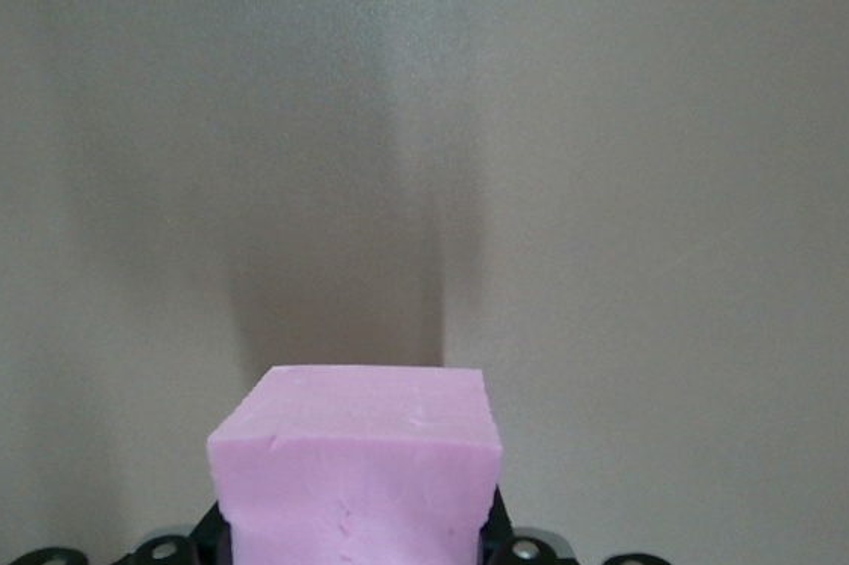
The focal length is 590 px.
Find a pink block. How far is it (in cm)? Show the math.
Location: (355, 472)
Opposite edges: (221, 509), (488, 509)
Span in the image = 488 - 221 = 267 px
Real span ≈ 5.8 cm
Distance = focal length * real span / span in the image = 590 * 5.8 / 267 = 12.8 cm
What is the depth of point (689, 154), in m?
0.215
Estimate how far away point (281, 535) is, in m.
0.127
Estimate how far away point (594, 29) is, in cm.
20.7
